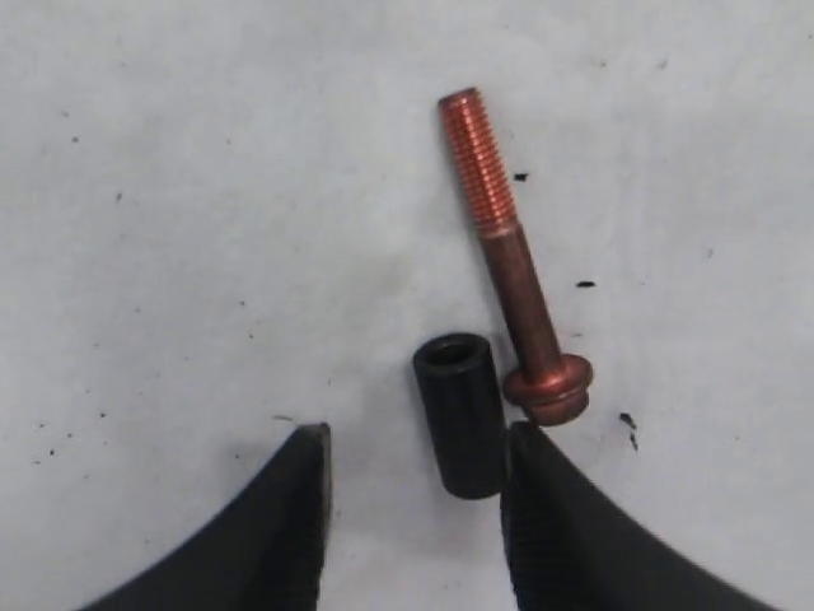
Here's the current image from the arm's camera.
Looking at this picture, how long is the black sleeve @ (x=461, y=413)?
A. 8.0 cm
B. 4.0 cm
B

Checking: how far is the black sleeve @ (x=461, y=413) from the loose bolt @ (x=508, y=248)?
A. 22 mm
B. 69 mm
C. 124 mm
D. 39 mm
D

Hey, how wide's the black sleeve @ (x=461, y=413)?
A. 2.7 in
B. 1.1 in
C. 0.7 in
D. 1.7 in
C

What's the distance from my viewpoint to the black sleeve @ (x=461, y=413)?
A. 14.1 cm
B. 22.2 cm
A

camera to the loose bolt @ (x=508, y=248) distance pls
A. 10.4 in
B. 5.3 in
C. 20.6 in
B

